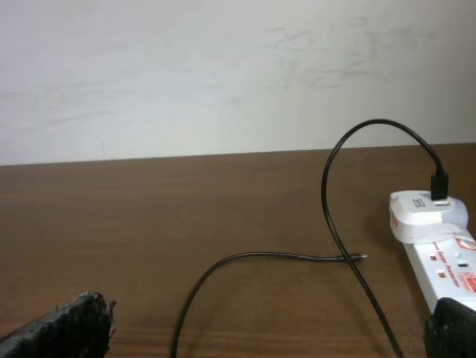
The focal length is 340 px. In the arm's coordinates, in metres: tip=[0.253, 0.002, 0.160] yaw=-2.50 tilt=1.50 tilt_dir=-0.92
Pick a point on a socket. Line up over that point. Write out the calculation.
Socket: pixel (458, 267)
Spot straight below the gripper: below the picture
Offset right in the picture ~ 0.155 m
Offset up in the picture ~ 0.166 m
Picture right, in the arm's axes = (cos(yaw), sin(yaw)) = (cos(-2.50), sin(-2.50)) = (-0.801, -0.598)
Picture up, in the arm's axes = (-sin(yaw), cos(yaw)) = (0.598, -0.801)
Move = offset right * picture right + offset up * picture up = 0.155 * (-0.801, -0.598) + 0.166 * (0.598, -0.801) = (-0.025, -0.226) m
New position = tip + move = (0.253, 0.002) + (-0.025, -0.226) = (0.228, -0.224) m
Distance to move = sqrt((-0.025)**2 + (-0.226)**2) = 0.227 m
Lined up to begin with (within 0.02 m)? 0.227 >= 0.02, so no
